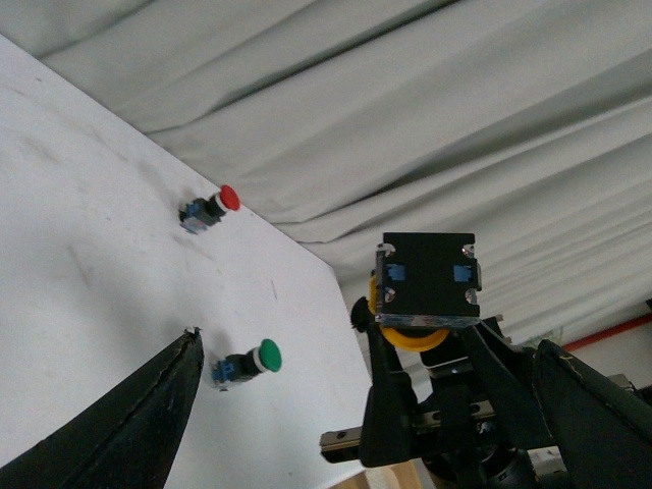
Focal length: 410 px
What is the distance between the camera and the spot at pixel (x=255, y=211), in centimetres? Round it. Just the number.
76
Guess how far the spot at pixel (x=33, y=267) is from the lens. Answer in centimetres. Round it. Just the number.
32
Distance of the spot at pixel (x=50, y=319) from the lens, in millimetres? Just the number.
311
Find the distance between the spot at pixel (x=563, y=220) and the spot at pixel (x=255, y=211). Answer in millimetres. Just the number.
776
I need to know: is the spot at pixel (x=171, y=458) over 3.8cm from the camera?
Yes
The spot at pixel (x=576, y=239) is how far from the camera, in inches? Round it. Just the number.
44
